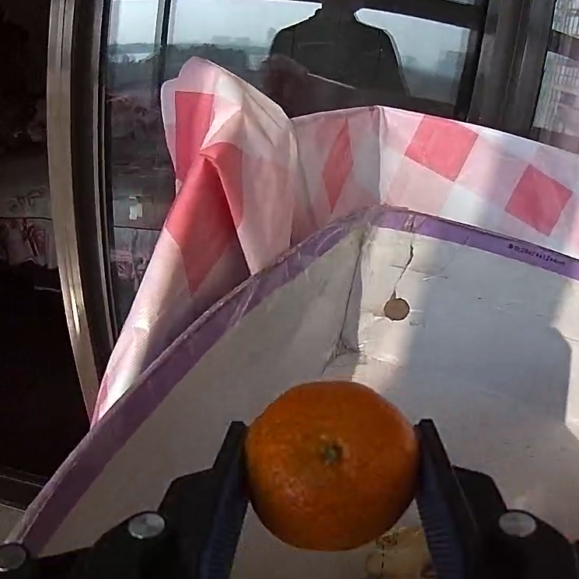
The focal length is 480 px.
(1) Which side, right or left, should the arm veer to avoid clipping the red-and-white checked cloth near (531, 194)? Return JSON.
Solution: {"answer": "left"}
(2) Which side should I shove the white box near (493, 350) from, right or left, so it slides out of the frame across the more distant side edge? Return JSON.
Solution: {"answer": "right"}
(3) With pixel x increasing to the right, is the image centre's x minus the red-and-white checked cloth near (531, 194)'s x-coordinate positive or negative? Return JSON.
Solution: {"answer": "negative"}
